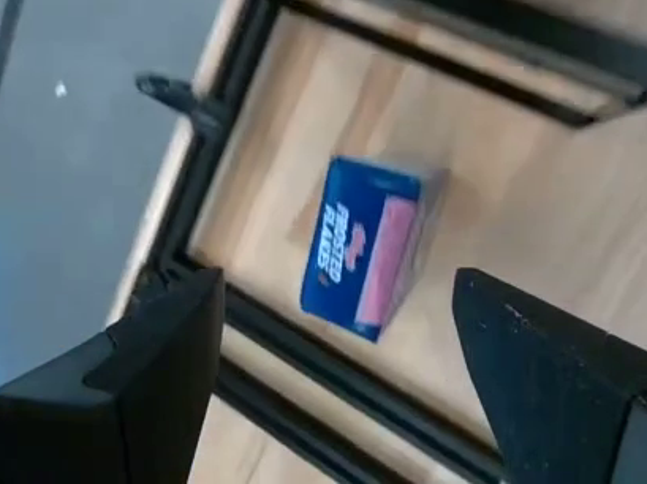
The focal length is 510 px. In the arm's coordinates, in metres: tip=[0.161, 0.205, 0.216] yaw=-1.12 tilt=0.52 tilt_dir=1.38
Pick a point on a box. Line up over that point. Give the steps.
Box: at (378, 201)
Spot straight below the gripper: (471, 217)
Offset right in the picture ~ -0.022 m
Offset up in the picture ~ 0.015 m
Picture right, in the arm's axes = (cos(yaw), sin(yaw)) = (cos(-1.12), sin(-1.12)) = (0.436, -0.900)
Picture up, in the arm's axes = (-sin(yaw), cos(yaw)) = (0.900, 0.436)
Move = offset right * picture right + offset up * picture up = -0.022 * (0.436, -0.900) + 0.015 * (0.900, 0.436) = (0.004, 0.026) m
New position = tip + move = (0.161, 0.205) + (0.004, 0.026) = (0.165, 0.231) m
Length of the move = sqrt(0.004**2 + 0.026**2) = 0.026 m
Lined up to begin with (within 0.02 m)? 0.026 >= 0.02, so no
